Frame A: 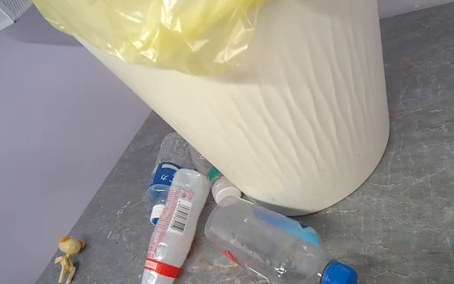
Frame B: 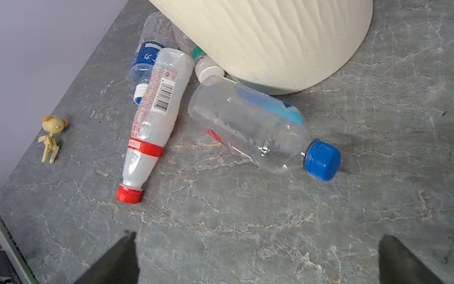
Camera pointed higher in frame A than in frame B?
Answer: Yes
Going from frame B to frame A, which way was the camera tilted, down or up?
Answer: Up
